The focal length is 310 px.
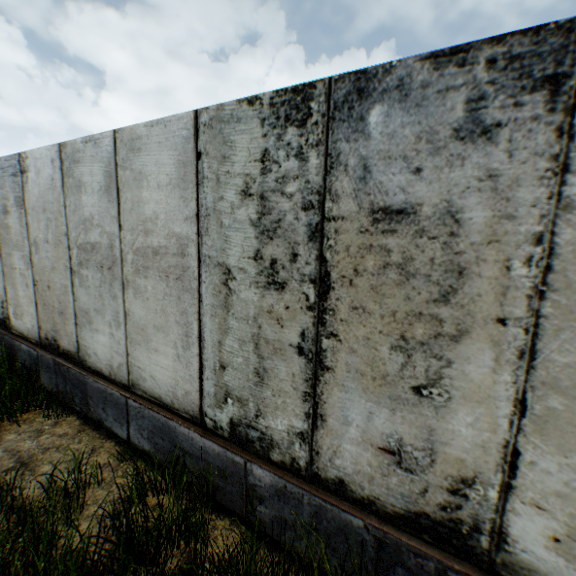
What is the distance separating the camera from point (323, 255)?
2.17 meters

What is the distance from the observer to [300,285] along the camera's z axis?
2302 mm

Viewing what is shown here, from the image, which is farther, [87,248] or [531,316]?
[87,248]

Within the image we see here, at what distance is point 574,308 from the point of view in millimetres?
1499

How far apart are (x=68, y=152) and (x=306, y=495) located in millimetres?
4535

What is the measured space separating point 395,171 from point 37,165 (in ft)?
15.9

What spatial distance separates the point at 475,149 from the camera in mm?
1621

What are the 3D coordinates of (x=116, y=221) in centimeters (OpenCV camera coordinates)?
(-190, -73, 345)

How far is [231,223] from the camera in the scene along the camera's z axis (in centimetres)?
257

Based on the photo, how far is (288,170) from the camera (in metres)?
2.23

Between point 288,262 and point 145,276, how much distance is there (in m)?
1.81

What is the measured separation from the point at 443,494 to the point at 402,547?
1.71ft

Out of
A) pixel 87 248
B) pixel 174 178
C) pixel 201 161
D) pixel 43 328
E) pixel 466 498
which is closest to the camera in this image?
pixel 466 498

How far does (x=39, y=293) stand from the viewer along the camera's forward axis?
4.79 meters

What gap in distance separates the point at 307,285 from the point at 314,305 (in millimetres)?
157

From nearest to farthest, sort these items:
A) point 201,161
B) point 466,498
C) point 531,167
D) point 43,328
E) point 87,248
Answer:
point 531,167, point 466,498, point 201,161, point 87,248, point 43,328

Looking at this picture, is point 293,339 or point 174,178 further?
point 174,178

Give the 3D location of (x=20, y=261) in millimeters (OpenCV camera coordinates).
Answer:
(-4276, -423, 5007)

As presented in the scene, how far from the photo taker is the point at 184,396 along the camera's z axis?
323 centimetres

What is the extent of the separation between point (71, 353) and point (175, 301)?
2.54 metres

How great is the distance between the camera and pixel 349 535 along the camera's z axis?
2328 mm

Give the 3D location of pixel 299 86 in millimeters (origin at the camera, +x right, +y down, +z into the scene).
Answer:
(79, -1363, 2094)

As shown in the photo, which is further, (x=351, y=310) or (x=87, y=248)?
(x=87, y=248)
